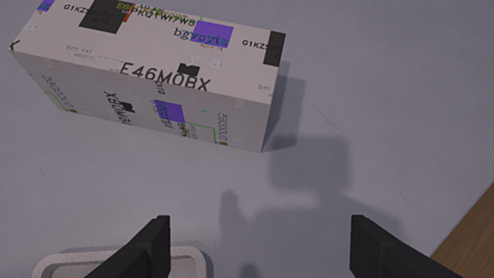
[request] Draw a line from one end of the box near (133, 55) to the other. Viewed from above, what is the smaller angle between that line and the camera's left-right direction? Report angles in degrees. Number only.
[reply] 12
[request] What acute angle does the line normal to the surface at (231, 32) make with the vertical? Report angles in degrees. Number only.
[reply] 0
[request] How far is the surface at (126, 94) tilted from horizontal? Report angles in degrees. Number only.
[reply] 90
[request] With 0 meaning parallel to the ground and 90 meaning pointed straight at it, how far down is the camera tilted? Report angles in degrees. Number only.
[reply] 63
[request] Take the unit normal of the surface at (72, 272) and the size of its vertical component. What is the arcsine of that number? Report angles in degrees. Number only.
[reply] 90
